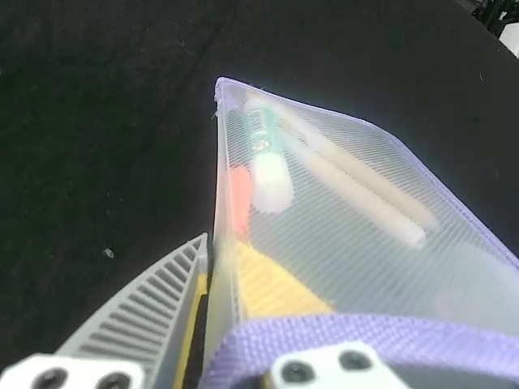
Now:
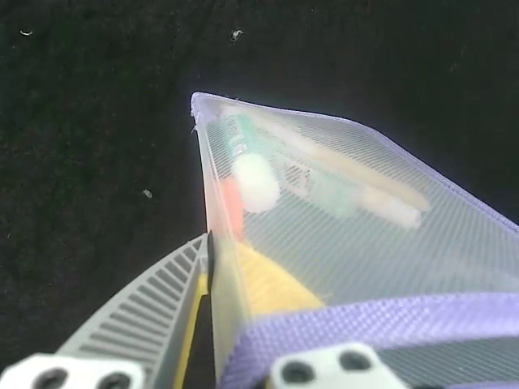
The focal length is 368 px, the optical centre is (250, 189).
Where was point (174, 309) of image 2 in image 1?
on the gripper
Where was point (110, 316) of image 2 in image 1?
on the gripper
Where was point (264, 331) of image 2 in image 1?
moved
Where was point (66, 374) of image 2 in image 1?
on the gripper
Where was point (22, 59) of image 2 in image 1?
out of view
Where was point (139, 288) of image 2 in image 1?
on the gripper
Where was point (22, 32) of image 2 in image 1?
out of view
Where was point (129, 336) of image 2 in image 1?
on the gripper
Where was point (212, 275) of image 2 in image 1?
moved
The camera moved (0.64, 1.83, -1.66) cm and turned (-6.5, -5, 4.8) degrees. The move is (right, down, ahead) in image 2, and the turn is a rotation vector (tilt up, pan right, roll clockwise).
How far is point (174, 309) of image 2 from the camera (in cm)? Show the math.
Same point in image 1: it moves with the camera, so can't triangulate
Depth by eye ≈ 9.2 cm
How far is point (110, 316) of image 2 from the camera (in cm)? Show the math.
Same point in image 1: it moves with the camera, so can't triangulate
Depth by eye ≈ 8.4 cm
